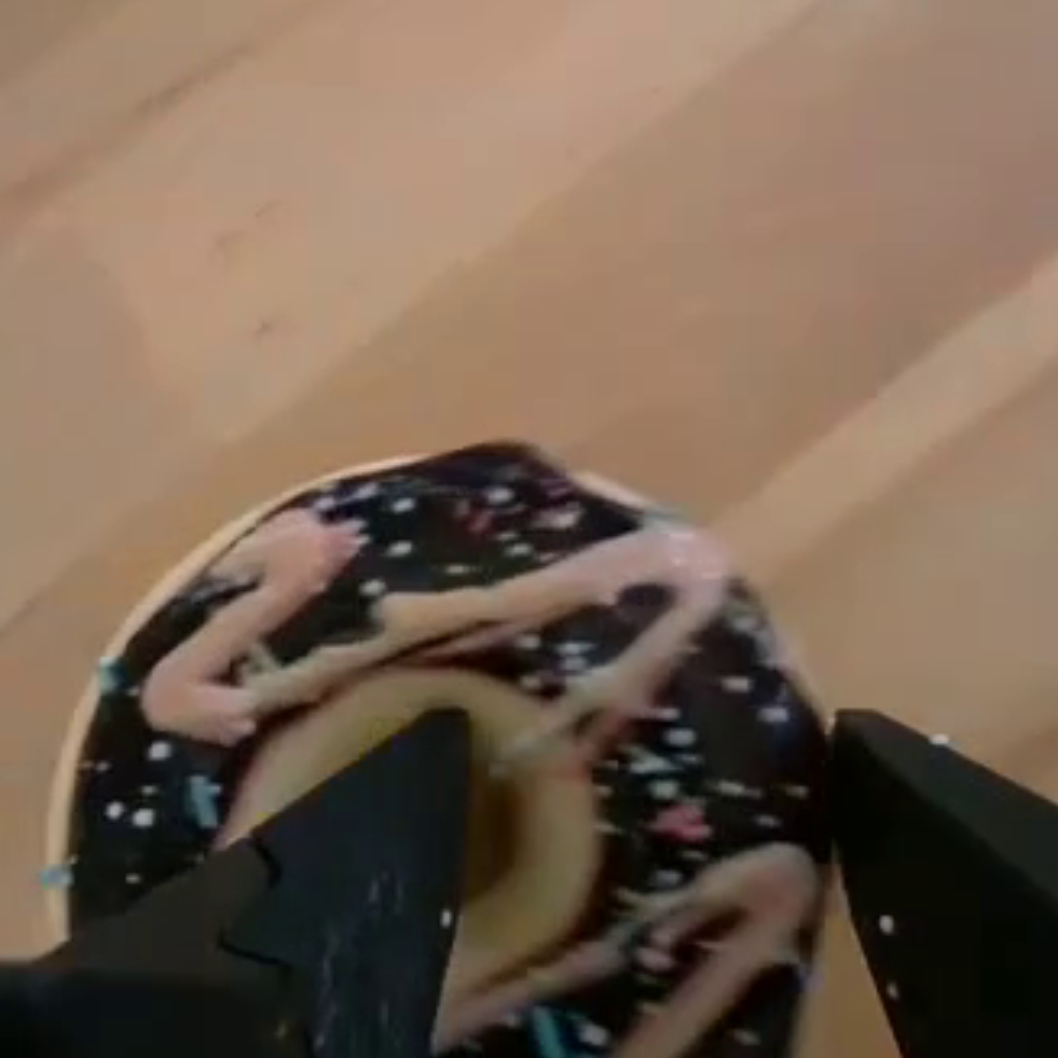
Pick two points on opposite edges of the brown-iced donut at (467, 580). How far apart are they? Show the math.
Real span ≈ 7.7 cm
Opposite edges: (136, 621), (807, 957)
Span in the image = √((807 − 136)² + (957 − 621)²) = 750 px
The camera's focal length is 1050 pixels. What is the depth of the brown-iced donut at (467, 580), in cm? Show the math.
Distance = focal length × real span ÷ span in the image = 1050 × 7.7 ÷ 750 = 10.8 cm
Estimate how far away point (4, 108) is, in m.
0.151
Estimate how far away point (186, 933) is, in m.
0.061
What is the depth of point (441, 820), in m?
0.093
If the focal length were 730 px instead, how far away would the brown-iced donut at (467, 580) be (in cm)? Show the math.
Distance = focal length × real span ÷ span in the image = 730 × 7.7 ÷ 750 = 7.5 cm
